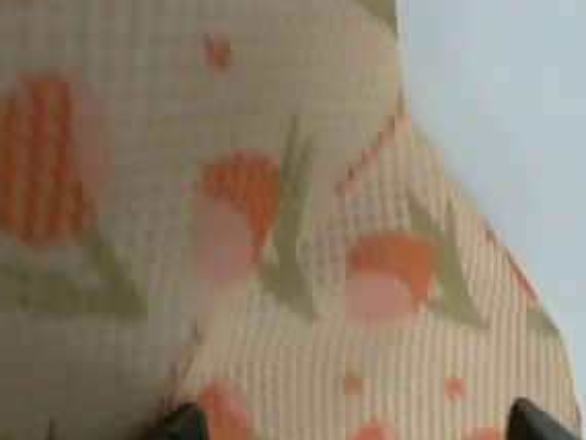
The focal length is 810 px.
1. The spot at pixel <270, 342> — depth?
16.4cm
2. The spot at pixel <424, 13> — depth?
18.8cm
3. The spot at pixel <367, 184> — depth?
16.8cm
4. The spot at pixel <138, 412> — depth?
13.8cm
5. The spot at pixel <502, 136> — depth?
22.1cm
